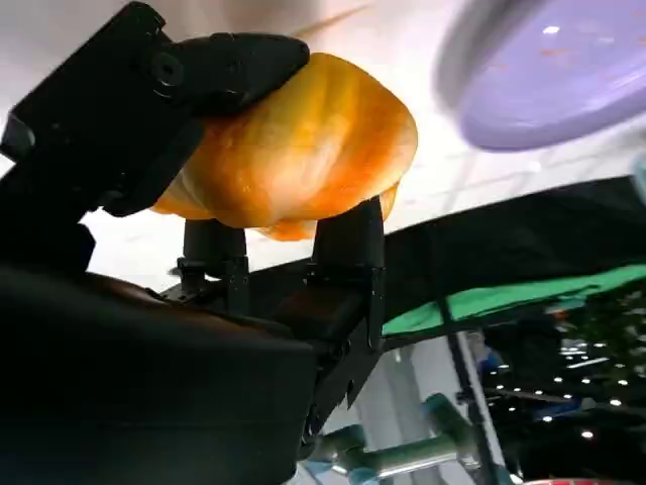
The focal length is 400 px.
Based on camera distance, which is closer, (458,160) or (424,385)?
(458,160)

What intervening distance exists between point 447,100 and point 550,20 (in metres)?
0.068

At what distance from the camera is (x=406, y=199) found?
0.419m

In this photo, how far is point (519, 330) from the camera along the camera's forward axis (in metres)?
2.692

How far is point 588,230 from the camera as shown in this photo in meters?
0.748

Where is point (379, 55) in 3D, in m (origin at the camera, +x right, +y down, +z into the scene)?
(0.029, -0.099, 0.203)

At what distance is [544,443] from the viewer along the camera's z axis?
5152 millimetres

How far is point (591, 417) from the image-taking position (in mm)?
4890

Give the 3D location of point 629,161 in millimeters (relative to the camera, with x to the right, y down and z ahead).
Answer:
(352, -98, 450)

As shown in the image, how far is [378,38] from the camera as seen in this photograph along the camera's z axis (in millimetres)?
192

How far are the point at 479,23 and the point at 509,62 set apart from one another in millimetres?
39

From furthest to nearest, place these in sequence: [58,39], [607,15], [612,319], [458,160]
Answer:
[612,319], [458,160], [607,15], [58,39]

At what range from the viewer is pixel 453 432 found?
3.759 feet

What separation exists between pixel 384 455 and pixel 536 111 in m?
1.059

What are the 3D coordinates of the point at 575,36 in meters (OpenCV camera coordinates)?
(0.142, -0.118, 0.221)

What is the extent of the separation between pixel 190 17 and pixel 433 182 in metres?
0.283

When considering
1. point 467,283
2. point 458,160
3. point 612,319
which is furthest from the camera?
point 612,319

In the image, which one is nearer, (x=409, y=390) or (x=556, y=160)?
(x=556, y=160)

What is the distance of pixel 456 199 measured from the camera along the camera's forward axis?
0.453 metres

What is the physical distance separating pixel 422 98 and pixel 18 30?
20.4 centimetres

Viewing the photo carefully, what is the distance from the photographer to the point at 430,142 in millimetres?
307

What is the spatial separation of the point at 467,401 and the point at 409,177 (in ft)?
1.694

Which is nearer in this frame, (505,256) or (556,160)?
(556,160)
